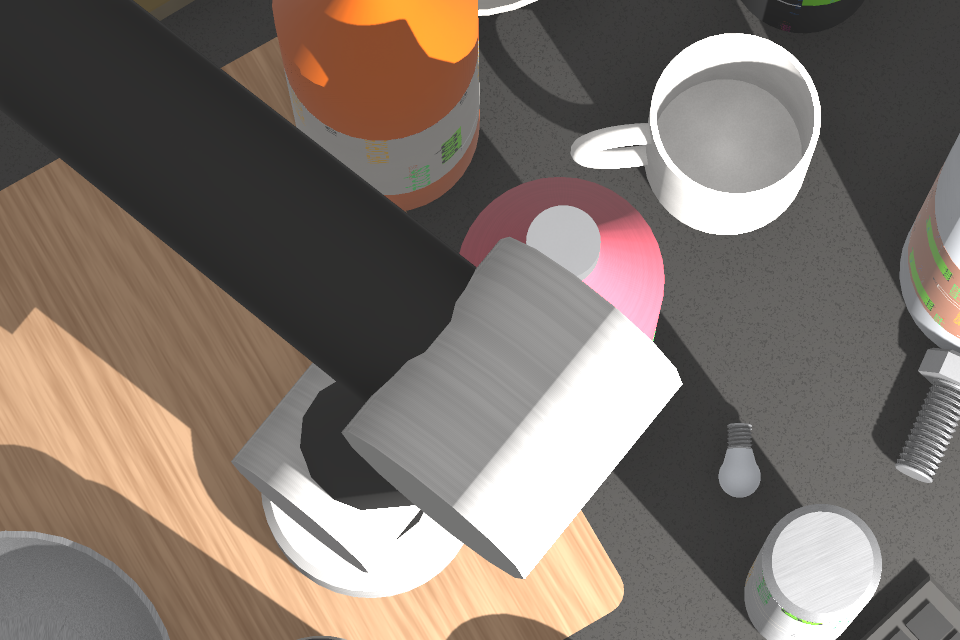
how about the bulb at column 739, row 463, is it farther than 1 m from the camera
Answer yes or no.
yes
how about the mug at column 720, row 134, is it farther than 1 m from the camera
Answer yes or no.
yes
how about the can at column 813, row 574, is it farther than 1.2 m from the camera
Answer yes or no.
yes
